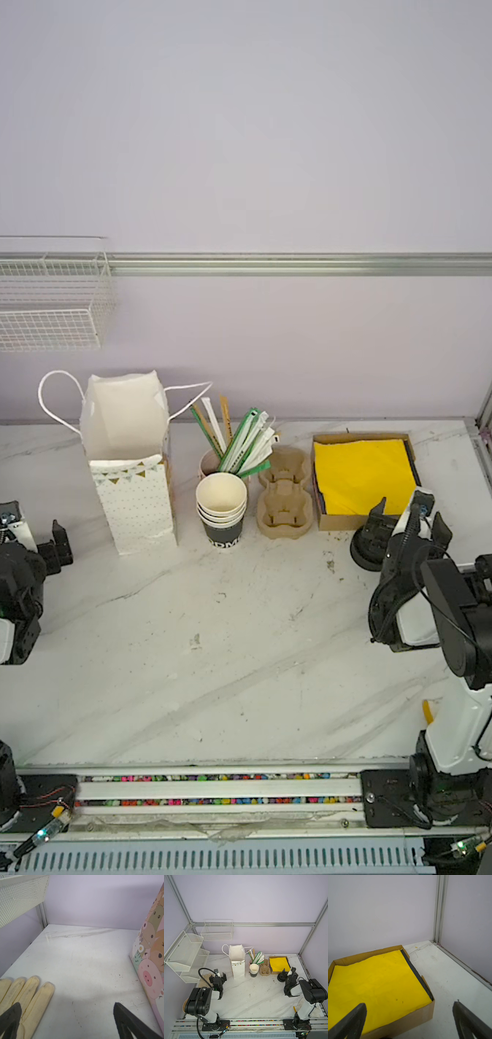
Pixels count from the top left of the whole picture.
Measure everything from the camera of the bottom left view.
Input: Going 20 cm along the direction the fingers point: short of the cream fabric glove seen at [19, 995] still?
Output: no
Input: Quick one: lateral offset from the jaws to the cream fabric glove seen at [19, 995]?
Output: 10.4 cm to the left
